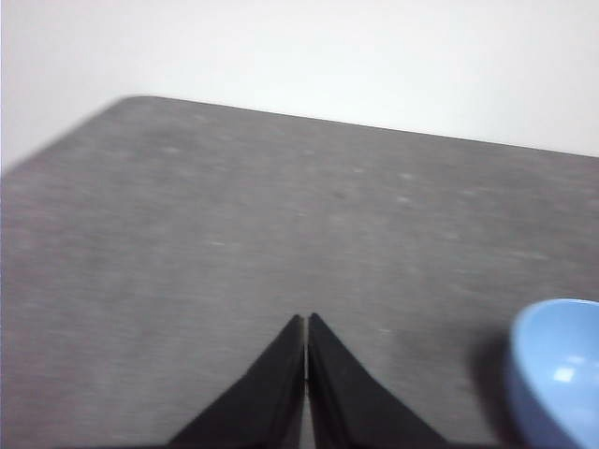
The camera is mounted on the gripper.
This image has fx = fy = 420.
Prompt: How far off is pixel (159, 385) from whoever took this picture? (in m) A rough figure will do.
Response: 0.24 m

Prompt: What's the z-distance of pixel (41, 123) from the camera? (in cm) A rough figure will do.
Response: 72 cm

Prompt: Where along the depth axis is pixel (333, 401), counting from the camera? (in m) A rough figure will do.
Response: 0.08 m

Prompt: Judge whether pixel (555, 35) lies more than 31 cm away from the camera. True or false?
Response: true

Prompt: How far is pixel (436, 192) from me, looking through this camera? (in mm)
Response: 529 mm

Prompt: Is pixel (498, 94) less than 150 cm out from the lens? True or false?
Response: true

